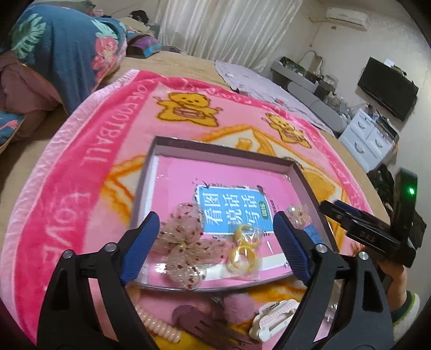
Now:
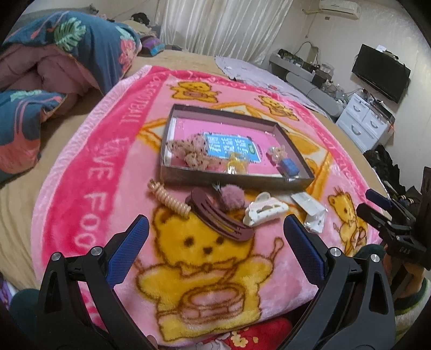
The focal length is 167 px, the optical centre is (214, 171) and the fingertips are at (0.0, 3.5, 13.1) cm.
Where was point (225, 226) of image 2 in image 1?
[226, 342]
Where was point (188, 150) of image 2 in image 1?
[173, 243]
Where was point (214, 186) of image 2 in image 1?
[213, 298]
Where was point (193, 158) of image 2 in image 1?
[182, 252]
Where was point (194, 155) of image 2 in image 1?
[182, 247]
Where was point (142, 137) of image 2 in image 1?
[107, 194]
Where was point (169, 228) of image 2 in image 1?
out of view
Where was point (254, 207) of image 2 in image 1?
[267, 322]
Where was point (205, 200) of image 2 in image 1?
[200, 321]
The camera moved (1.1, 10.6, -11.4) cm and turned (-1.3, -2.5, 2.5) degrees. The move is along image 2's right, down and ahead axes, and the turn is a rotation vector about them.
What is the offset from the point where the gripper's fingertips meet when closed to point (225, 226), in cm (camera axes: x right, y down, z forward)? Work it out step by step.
Match in image 1: (226, 342)
Lens distortion: too large to triangulate
Estimated depth ≈ 22.3 cm
Right of the camera ≈ 1.5 cm
Down from the camera ≈ 7.7 cm
Offset = (right, down, depth) - fingertips = (1.5, 7.7, 22.3) - (0.0, 3.5, 13.1) = (1.5, 4.2, 9.2) cm
Between the fingers? no
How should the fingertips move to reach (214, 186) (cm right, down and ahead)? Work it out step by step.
Match in image 1: (213, 298)
Lens distortion: too large to triangulate
Estimated depth ≈ 25.5 cm
Right of the camera = (x - centre x) * depth / focal length = (214 - 214) * 25.5 / 167 = 0.0 cm
Down from the camera = (y - centre y) * depth / focal length = (186 - 171) * 25.5 / 167 = 2.3 cm
Offset = (right, down, depth) - fingertips = (0.0, 2.3, 25.5) - (0.0, 3.5, 13.1) = (0.0, -1.2, 12.4) cm
Between the fingers? no
